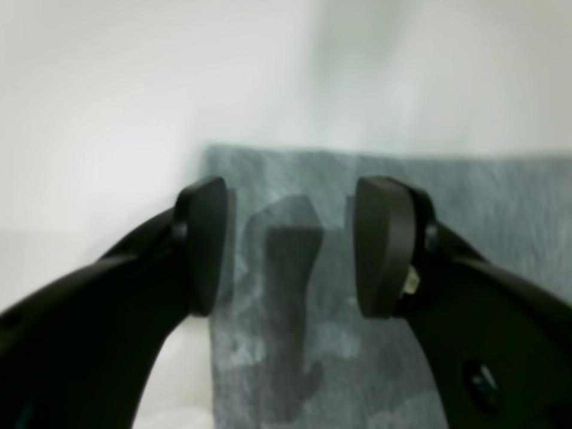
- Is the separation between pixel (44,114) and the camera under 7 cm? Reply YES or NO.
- NO
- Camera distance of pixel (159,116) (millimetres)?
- 150 mm, roughly.
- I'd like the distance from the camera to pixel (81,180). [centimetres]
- It's about 14.2 cm away.
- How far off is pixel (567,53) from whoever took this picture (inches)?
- Estimated at 7.5 in.
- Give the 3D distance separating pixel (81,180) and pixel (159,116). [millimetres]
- ~43 mm
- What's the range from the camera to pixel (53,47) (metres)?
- About 0.140 m.
